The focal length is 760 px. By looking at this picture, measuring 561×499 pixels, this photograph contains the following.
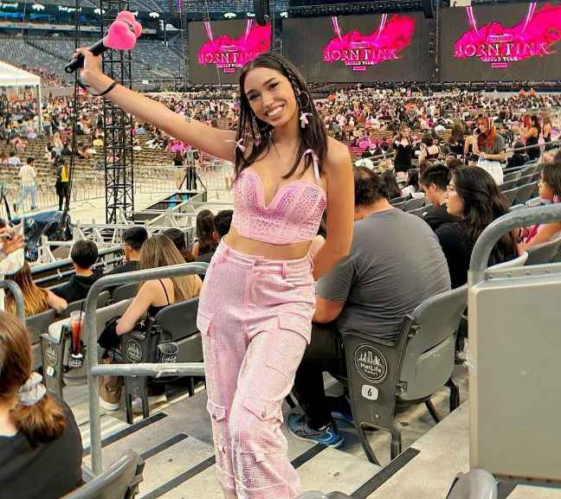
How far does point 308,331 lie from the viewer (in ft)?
5.13

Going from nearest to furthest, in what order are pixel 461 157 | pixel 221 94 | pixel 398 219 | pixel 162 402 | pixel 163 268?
1. pixel 163 268
2. pixel 398 219
3. pixel 162 402
4. pixel 461 157
5. pixel 221 94

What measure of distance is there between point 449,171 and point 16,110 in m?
12.7

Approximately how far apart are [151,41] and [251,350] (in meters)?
35.6

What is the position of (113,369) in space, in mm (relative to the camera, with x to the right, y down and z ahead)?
(-475, 343, 2166)

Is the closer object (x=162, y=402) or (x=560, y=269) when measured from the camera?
(x=560, y=269)

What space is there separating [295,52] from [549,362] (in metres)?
22.6

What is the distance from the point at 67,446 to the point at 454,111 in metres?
19.4

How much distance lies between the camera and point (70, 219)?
501 inches

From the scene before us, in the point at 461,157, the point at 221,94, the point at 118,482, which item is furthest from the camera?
the point at 221,94

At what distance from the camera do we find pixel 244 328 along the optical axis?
5.00ft

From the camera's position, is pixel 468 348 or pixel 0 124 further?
pixel 0 124

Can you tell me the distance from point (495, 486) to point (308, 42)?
22.7m

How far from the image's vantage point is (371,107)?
2155 cm

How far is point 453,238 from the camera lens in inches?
120

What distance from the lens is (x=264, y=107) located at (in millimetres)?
1571

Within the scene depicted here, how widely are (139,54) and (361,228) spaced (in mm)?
33749

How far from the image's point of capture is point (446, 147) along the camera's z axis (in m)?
12.1

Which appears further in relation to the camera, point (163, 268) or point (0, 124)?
point (0, 124)

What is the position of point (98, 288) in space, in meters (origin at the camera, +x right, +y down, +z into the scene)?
(-0.50, 0.11, 2.09)

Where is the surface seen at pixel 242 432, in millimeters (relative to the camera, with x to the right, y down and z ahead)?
(-72, 350, 1449)

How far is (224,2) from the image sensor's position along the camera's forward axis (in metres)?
25.7

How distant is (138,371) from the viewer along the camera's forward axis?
2.12m
